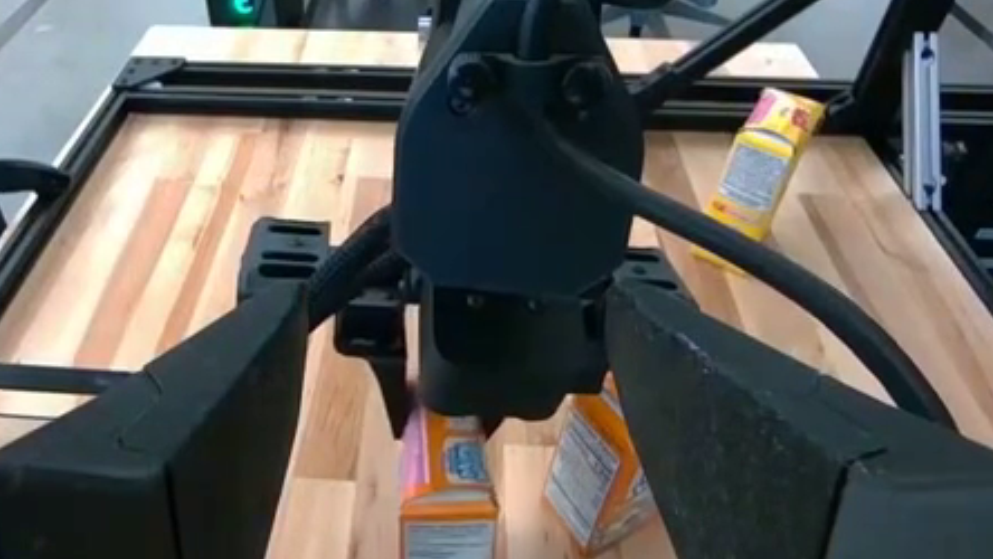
Measured from the fingertips, the orange box at pixel (448,493) is 205 millimetres away.
